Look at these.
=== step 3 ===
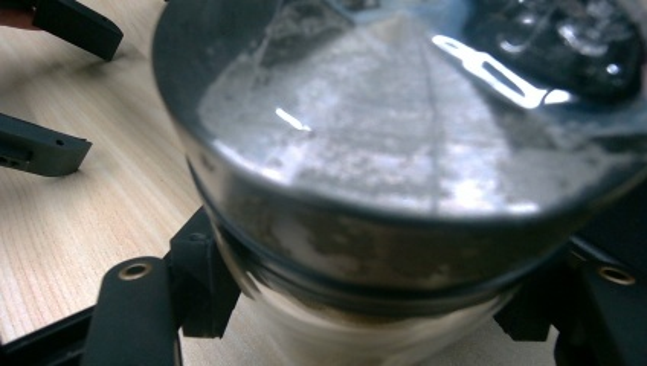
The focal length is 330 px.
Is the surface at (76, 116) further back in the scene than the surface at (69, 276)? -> Yes
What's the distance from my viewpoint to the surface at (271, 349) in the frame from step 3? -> 3.6 in
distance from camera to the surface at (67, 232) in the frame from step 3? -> 5.1 in
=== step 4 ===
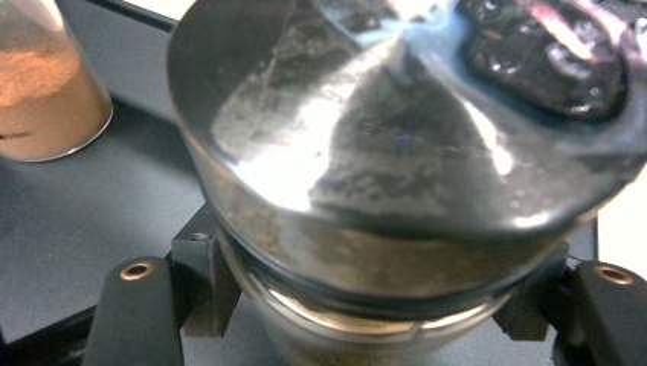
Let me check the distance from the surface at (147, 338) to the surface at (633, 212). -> 11.1 in
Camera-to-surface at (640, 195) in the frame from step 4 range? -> 8.7 in
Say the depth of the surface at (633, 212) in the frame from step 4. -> 8.4 in
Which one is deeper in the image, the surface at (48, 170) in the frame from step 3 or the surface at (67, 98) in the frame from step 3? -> The surface at (67, 98) in the frame from step 3
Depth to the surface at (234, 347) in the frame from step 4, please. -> 5.8 in
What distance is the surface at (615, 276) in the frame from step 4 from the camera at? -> 2.6 in
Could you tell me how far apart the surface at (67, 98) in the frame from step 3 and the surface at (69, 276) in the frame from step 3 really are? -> 4.3 in
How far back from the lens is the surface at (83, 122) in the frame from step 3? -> 6.6 in
